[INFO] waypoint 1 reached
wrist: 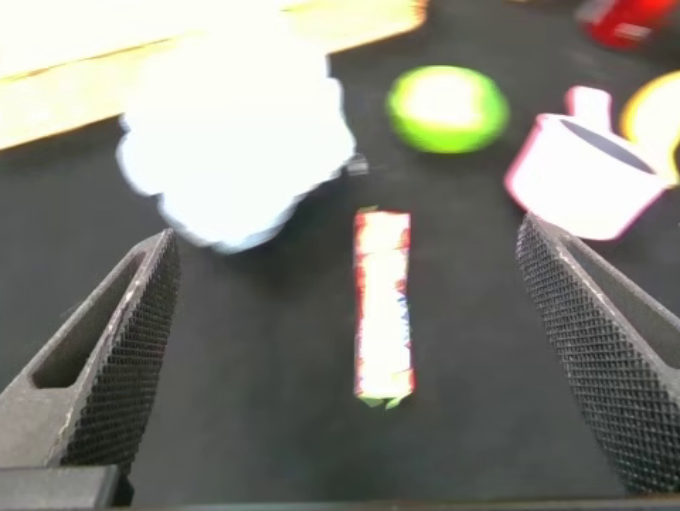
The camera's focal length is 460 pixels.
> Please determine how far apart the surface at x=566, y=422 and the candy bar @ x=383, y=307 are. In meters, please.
approx. 0.143 m
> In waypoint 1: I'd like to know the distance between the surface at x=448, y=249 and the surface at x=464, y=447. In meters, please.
approx. 0.135 m
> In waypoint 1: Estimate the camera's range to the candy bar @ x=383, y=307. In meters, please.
approx. 0.303 m
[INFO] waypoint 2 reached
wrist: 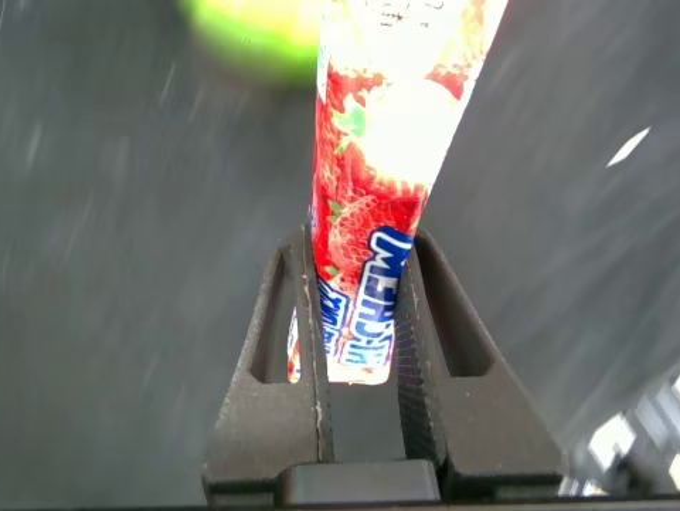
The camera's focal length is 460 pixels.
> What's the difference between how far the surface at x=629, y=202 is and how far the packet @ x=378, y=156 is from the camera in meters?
approx. 0.221 m
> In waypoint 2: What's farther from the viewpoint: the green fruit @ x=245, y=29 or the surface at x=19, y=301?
the surface at x=19, y=301
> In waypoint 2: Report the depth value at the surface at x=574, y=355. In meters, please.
approx. 0.319 m
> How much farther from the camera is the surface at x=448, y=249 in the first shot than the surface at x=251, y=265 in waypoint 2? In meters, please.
0.131 m
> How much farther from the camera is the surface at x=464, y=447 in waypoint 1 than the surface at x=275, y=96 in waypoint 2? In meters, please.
0.096 m
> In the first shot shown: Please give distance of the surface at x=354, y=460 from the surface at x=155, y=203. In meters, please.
approx. 0.219 m
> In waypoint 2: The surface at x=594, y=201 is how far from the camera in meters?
approx. 0.291 m
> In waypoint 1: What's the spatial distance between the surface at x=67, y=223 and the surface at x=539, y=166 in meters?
approx. 0.328 m
